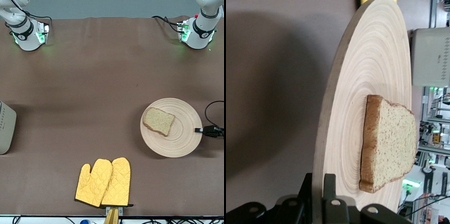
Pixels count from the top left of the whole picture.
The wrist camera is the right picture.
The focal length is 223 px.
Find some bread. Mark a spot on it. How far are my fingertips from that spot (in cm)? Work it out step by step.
Where the fingertips would meet: at (319, 195), depth ≈ 16.4 cm
Bread: at (389, 143), depth ≈ 27.1 cm
Forward = object depth - fingertip depth = 27.1 - 16.4 = 10.7 cm
Right of the fingertips ≈ 7.8 cm
Down from the fingertips ≈ -2.3 cm
Straight-line distance = sqrt(forward^2 + right^2 + down^2) = sqrt(10.7^2 + 7.8^2 + (-2.3)^2) = 13.4 cm
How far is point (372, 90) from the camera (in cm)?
25.7
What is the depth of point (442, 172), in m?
1.17
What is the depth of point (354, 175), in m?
0.24
